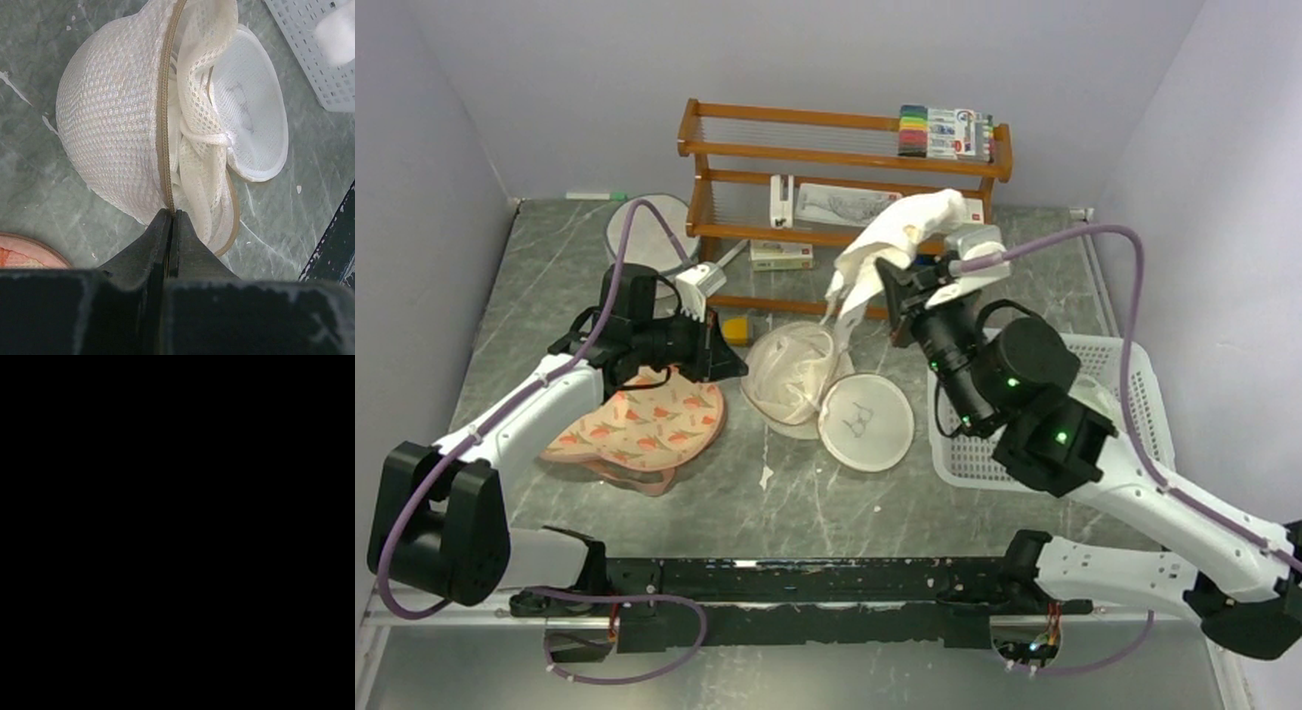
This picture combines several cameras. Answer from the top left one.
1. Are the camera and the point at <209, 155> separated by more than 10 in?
no
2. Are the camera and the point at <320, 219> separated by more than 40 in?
no
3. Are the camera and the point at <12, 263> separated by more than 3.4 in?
yes
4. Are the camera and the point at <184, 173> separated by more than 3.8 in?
yes
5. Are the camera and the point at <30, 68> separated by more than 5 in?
yes
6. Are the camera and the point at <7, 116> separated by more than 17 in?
no
